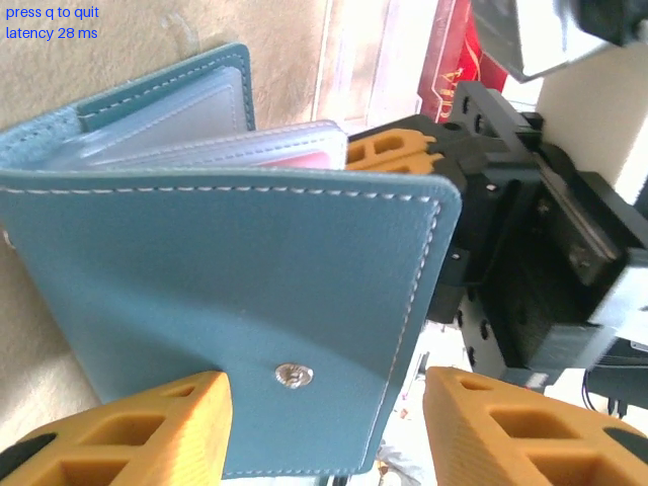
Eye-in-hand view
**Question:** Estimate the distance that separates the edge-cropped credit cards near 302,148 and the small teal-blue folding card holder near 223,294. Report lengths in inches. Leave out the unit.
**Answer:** 1.4

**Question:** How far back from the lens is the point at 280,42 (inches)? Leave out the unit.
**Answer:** 5.5

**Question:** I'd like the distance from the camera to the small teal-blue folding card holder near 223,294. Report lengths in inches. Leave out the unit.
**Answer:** 3.0

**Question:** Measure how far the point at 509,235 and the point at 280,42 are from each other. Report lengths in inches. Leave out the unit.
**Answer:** 4.0

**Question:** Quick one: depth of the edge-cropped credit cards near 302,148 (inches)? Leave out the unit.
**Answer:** 3.4

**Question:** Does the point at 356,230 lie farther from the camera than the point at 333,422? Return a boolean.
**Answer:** false

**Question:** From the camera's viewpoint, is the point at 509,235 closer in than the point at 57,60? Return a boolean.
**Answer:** false

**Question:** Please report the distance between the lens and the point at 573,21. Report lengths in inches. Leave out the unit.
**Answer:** 3.4

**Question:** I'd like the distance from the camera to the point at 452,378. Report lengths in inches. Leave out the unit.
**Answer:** 3.3

